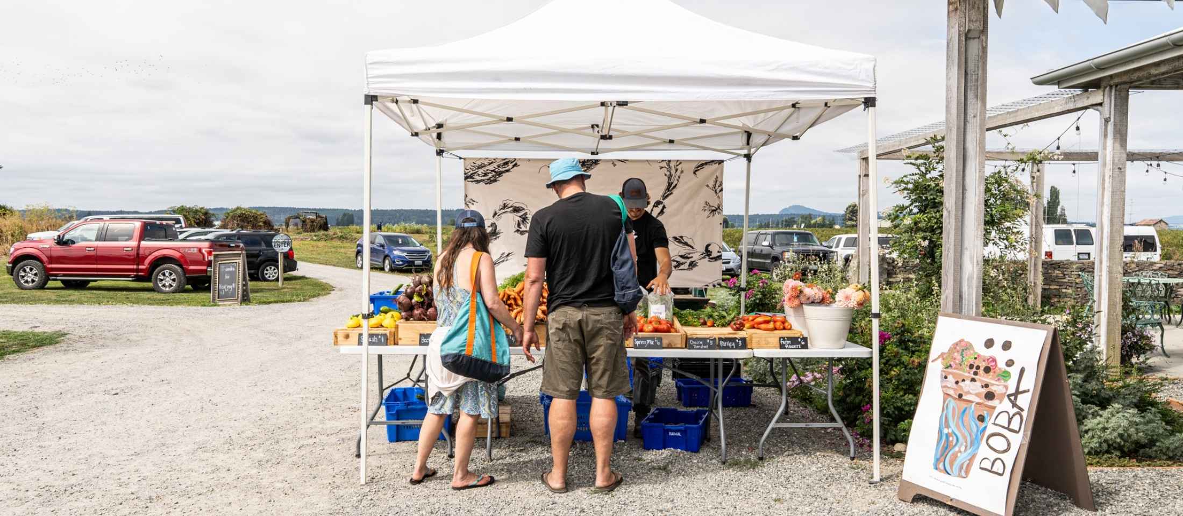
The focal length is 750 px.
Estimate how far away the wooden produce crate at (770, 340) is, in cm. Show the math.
Endpoints: (746, 336), (802, 336)
True span ≈ 34.8 cm
Span in pixels = 802 - 746 = 56 px
Depth = focal length × true span / span in pixels = 750 × 34.8 / 56 = 466.1 cm
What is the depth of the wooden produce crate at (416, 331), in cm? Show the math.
Endpoints: (397, 326), (436, 327)
True span ≈ 24.3 cm
Span in pixels = √((436 - 397)² + (327 - 326)²) = 39 px
Depth = focal length × true span / span in pixels = 750 × 24.3 / 39 = 467.3 cm
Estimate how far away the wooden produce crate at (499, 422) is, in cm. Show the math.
Endpoints: (478, 420), (511, 420)
True span ≈ 23.9 cm
Span in pixels = 511 - 478 = 33 px
Depth = focal length × true span / span in pixels = 750 × 23.9 / 33 = 543.2 cm
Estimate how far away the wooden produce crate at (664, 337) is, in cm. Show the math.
Endpoints: (625, 342), (684, 342)
True span ≈ 36.1 cm
Span in pixels = 684 - 625 = 59 px
Depth = focal length × true span / span in pixels = 750 × 36.1 / 59 = 458.9 cm
